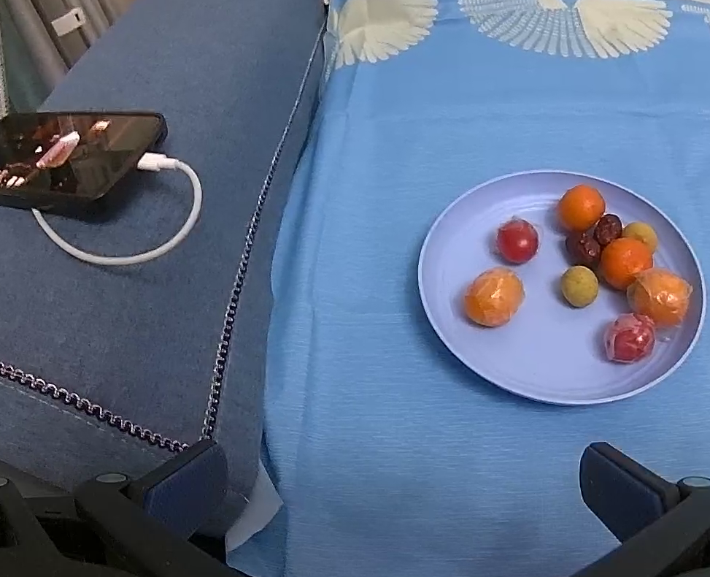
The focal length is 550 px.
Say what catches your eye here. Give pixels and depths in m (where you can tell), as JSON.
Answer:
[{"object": "wrapped orange", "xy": [492, 296], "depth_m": 0.331}, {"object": "phone", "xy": [57, 158], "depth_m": 0.278}, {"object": "pale blue plate", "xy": [495, 351], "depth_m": 0.335}, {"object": "wrapped red fruit", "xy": [518, 242], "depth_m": 0.361}, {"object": "white cable", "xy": [197, 201]}, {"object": "small yellow-green fruit", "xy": [641, 235], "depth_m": 0.345}]

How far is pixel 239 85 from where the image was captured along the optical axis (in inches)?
15.37

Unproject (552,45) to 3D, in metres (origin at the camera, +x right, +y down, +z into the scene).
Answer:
(0.217, -0.278, 0.542)

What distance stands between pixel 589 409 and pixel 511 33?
0.46 metres

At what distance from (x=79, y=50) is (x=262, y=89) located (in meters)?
0.52

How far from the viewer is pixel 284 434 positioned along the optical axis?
32.0 cm

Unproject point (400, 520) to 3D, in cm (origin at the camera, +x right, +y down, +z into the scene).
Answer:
(2.4, 13.0, 28.6)

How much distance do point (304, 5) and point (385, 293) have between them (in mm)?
353

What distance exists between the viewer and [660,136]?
0.43m

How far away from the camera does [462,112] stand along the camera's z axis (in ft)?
1.63

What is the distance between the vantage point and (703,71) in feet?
1.56

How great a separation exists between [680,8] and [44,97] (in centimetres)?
95.0

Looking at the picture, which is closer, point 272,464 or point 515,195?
point 272,464

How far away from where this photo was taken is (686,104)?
451mm

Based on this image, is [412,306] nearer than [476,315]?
No

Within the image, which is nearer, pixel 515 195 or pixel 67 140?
pixel 67 140

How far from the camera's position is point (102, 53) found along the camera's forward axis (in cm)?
38.3

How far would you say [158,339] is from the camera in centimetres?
27.2
